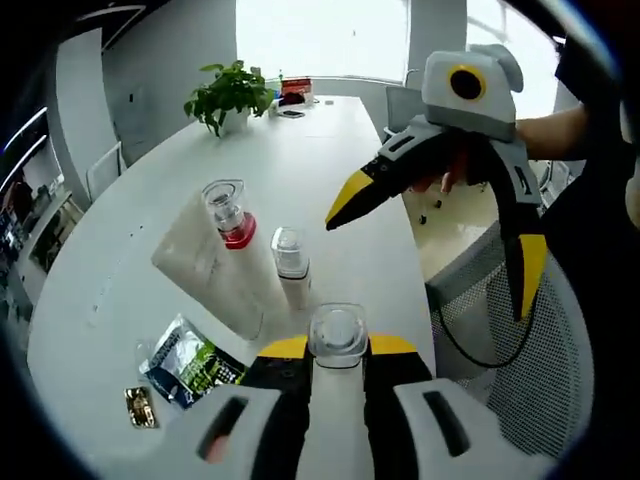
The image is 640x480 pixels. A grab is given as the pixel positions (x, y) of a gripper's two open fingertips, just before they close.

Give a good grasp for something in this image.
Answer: [[268, 264], [315, 261]]

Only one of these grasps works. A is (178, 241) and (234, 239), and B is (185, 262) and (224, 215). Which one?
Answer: A

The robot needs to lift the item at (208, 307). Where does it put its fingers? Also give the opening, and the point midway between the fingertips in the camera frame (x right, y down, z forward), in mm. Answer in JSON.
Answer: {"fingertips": [[179, 303], [225, 213]], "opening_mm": 76, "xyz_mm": [-78, 9, 120]}

